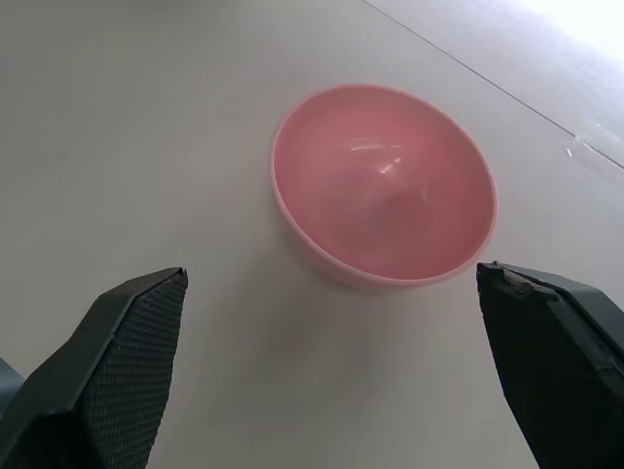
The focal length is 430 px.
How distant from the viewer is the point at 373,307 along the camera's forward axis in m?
0.250

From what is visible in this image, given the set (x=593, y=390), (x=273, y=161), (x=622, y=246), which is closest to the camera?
(x=593, y=390)

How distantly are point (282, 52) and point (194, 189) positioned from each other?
0.143 metres

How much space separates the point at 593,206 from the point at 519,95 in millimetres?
110

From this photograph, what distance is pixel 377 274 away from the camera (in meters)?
0.249

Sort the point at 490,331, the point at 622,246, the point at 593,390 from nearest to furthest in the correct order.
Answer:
the point at 593,390
the point at 490,331
the point at 622,246

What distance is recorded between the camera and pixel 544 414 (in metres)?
0.074

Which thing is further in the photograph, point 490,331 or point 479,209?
point 479,209

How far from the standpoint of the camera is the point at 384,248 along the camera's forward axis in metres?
0.259

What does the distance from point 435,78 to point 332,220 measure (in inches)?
6.80

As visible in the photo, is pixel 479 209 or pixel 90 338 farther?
pixel 479 209

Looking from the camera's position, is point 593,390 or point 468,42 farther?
point 468,42

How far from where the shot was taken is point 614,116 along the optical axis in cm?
37.5

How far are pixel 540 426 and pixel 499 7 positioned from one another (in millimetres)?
446

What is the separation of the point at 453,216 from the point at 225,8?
0.247m

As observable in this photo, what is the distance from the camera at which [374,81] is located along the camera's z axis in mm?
338

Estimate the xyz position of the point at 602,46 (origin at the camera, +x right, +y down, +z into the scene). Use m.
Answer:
(0.281, -0.182, 0.419)

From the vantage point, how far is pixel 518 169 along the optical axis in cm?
32.2

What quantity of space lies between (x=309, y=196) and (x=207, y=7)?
0.195m

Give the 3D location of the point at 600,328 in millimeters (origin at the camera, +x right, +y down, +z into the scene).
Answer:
(44, 14, 67)

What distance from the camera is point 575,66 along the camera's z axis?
39.6 cm

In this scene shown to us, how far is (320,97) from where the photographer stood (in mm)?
250

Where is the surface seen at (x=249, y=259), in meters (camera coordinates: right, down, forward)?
(-0.036, 0.014, 0.249)
